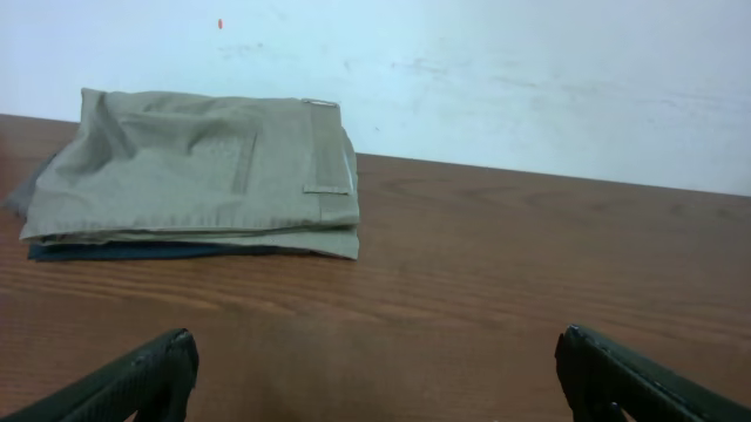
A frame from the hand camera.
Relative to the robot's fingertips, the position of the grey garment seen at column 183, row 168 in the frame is higher.
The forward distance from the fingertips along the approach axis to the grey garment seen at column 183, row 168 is 10.7 inches.
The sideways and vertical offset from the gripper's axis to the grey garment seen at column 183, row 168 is 7.3 inches left and 2.0 inches down.
